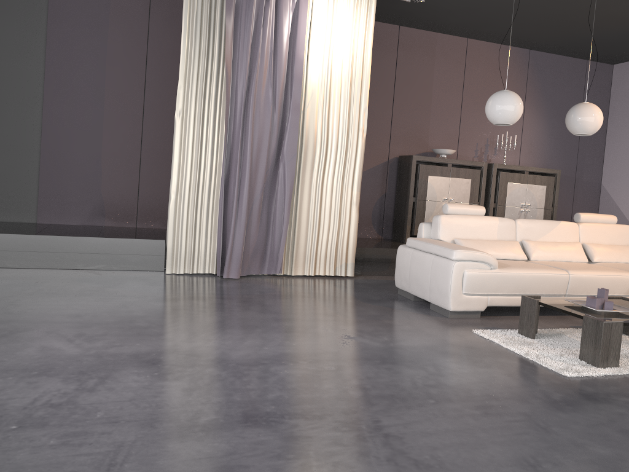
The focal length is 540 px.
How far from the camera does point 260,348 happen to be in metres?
3.05

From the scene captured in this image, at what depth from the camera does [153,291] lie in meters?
4.30

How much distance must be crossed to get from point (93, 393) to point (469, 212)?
3.66 meters

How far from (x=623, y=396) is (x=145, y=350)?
246cm

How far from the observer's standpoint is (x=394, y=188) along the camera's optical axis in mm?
6987

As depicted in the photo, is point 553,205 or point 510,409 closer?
point 510,409

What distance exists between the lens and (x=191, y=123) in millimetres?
5018

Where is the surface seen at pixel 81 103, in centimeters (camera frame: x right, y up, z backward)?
(-247, 112, -577)

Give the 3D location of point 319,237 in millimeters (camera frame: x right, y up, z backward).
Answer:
(53, -287, -5500)

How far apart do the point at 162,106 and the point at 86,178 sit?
113 centimetres

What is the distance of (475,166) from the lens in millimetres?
6993

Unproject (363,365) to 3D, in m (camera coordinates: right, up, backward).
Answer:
(0.26, -0.83, -2.90)

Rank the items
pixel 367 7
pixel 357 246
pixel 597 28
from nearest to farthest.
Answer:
pixel 367 7 < pixel 357 246 < pixel 597 28

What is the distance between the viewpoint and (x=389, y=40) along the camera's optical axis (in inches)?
269

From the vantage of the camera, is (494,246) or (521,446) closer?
(521,446)

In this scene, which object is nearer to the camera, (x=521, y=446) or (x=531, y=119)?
(x=521, y=446)

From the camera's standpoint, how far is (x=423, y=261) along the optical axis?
4.48m

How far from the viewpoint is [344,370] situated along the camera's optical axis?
279 cm

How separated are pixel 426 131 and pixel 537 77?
6.22 ft

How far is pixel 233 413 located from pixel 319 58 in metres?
3.93

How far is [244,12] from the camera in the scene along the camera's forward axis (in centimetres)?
494

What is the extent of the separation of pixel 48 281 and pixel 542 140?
6.45 metres

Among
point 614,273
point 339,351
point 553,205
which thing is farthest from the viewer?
point 553,205
